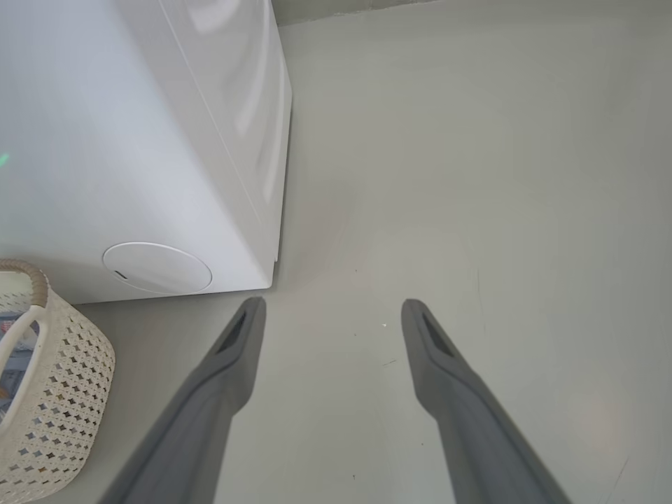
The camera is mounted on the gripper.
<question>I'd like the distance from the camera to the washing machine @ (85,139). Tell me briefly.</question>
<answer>Depth: 20.9 cm.</answer>
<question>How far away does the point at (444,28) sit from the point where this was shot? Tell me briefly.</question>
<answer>66.8 cm or so.</answer>
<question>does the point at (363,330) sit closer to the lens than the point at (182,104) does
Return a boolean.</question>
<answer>False</answer>
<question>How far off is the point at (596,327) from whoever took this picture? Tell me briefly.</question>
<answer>The point at (596,327) sits about 33.3 cm away.</answer>
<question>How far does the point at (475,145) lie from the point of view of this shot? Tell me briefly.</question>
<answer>48.6 cm from the camera.</answer>
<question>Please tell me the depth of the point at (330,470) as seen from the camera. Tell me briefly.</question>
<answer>Around 29.7 cm.</answer>
